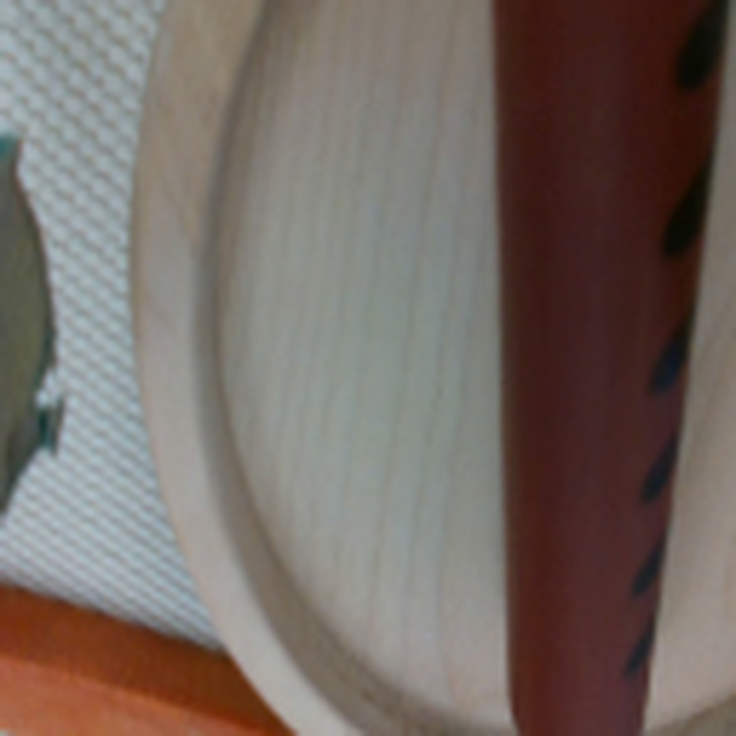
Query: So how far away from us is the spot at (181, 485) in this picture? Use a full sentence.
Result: From the viewpoint of this photo, the spot at (181, 485) is 0.086 meters away.
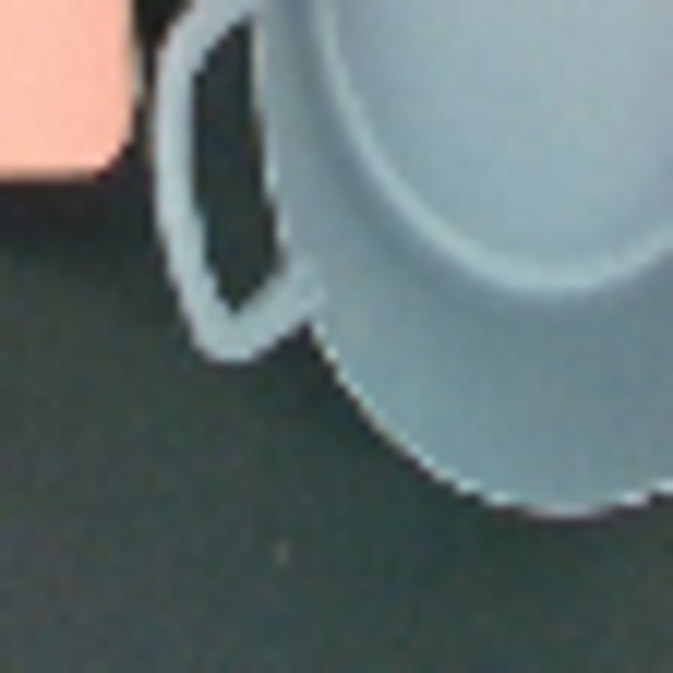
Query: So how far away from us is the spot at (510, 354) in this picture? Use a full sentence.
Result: From the viewpoint of this photo, the spot at (510, 354) is 0.311 meters away.
